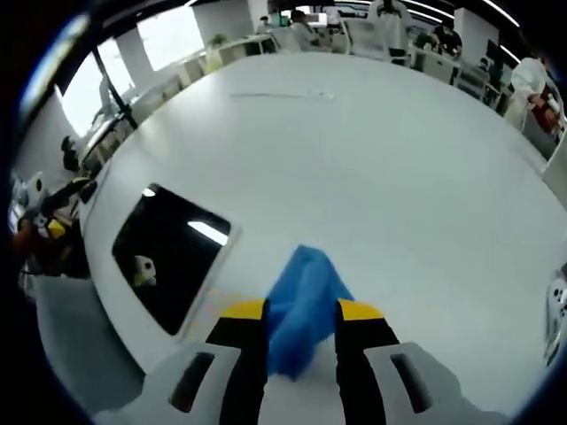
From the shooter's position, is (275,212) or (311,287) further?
(275,212)

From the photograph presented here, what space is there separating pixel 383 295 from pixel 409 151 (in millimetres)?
223

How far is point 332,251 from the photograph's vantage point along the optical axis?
183 millimetres

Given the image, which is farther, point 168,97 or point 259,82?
point 168,97

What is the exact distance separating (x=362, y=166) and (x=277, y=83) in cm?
39.4

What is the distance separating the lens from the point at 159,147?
1.150 feet

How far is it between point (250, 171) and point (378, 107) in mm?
300

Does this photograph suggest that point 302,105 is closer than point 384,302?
No

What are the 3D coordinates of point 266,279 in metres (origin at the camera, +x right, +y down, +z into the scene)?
(-0.027, 0.062, 0.176)

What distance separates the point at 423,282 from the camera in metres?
0.15

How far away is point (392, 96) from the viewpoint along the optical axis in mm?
351

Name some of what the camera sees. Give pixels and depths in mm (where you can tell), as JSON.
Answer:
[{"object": "blue cloth", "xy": [306, 279], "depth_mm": 154}, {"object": "mirror", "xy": [168, 255]}]

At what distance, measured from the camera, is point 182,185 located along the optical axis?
0.26 m

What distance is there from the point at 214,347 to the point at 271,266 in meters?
0.13

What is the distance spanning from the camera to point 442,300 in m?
0.14

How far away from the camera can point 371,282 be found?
161mm

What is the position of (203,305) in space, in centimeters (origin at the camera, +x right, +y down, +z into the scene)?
(-9.5, 9.5, 16.6)

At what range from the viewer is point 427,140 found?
0.26m
